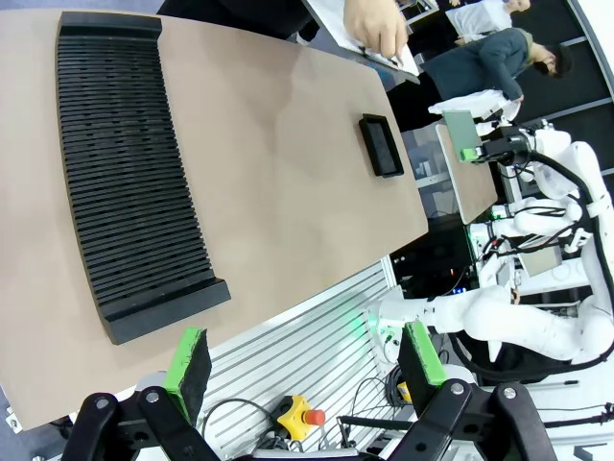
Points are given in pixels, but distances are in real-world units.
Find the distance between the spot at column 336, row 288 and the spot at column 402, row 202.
About 33.3 centimetres.
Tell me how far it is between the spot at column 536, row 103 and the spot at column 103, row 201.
Close to 498.2 centimetres.
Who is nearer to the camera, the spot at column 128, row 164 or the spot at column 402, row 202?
The spot at column 128, row 164, it seems.
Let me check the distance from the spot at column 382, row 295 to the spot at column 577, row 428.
About 74.6 centimetres.
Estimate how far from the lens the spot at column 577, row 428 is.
About 57.5 centimetres from the camera.
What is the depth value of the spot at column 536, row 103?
Depth: 368.4 centimetres.
